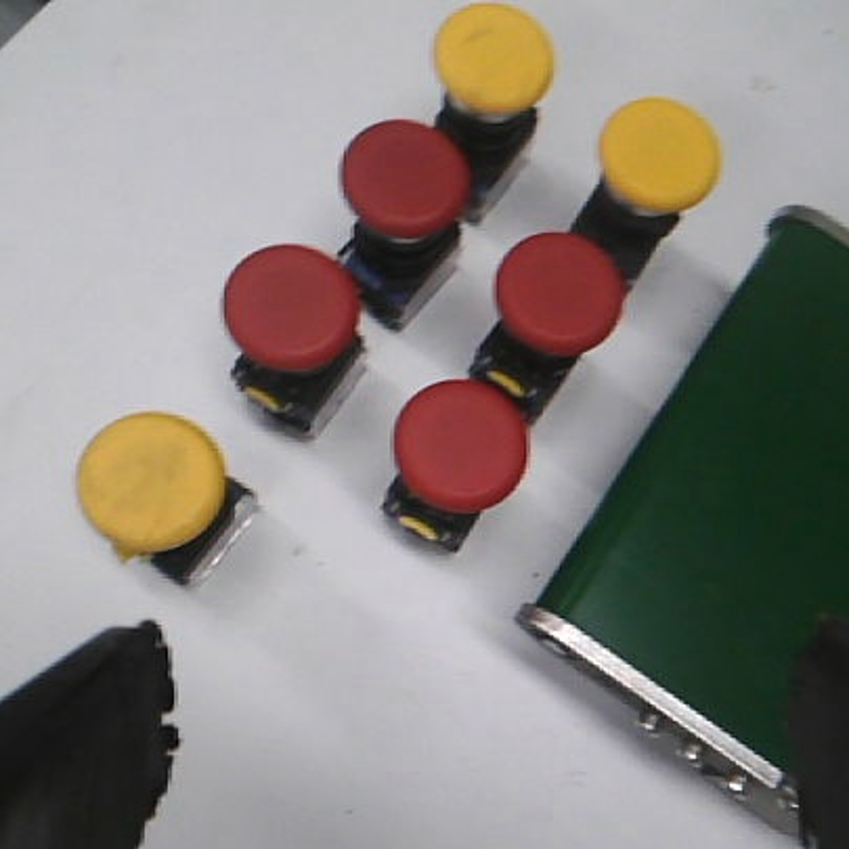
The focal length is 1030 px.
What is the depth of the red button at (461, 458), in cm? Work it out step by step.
Actual size ≈ 3.8 cm
Edges: (461, 380), (461, 512)
Size in pixels = 512 - 380 = 132 px
Distance = focal length × actual size / size in pixels = 1030 × 3.8 / 132 = 29.7 cm
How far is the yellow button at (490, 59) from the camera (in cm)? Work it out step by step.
Actual size ≈ 3.7 cm
Edges: (434, 59), (552, 59)
Size in pixels = 552 - 434 = 118 px
Distance = focal length × actual size / size in pixels = 1030 × 3.7 / 118 = 32.3 cm
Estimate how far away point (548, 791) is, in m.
0.34
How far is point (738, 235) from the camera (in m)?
0.40
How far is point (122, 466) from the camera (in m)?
0.27
